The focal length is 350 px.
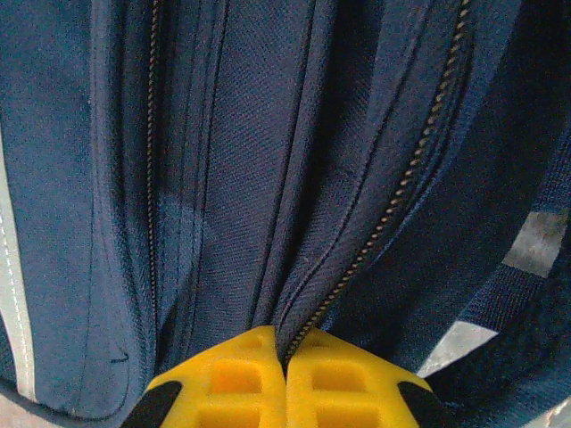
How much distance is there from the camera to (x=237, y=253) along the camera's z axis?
98 millimetres

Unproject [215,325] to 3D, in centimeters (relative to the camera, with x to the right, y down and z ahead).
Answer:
(-2.3, 3.6, 11.1)

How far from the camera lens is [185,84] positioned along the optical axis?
3.58 inches

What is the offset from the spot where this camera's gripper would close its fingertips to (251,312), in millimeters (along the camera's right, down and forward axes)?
(-11, -6, 6)

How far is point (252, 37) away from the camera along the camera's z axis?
3.20 inches

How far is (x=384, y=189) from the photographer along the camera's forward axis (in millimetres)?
68

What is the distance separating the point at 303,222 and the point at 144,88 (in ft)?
0.178

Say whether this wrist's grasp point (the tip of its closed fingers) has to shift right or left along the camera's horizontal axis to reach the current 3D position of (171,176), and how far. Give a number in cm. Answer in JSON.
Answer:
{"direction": "left", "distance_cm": 3.5}

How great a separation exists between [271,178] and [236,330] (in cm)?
4.9

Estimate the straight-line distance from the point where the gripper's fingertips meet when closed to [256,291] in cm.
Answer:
1.6

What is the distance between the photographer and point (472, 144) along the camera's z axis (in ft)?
0.260

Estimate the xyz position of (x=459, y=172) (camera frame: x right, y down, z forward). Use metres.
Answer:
(0.040, -0.009, 0.081)

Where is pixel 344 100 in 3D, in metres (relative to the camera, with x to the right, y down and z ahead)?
(0.013, -0.026, 0.080)

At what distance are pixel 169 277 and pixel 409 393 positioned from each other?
0.261 ft

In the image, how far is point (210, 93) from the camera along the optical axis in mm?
89

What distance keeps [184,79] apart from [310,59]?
35mm

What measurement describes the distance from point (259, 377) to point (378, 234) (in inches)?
1.45

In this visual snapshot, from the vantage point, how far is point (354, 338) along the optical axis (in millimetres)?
95

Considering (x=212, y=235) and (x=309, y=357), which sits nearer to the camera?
(x=309, y=357)

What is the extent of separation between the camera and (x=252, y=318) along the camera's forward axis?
10.0cm

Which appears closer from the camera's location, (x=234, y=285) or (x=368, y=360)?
(x=368, y=360)

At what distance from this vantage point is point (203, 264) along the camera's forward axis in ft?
0.349
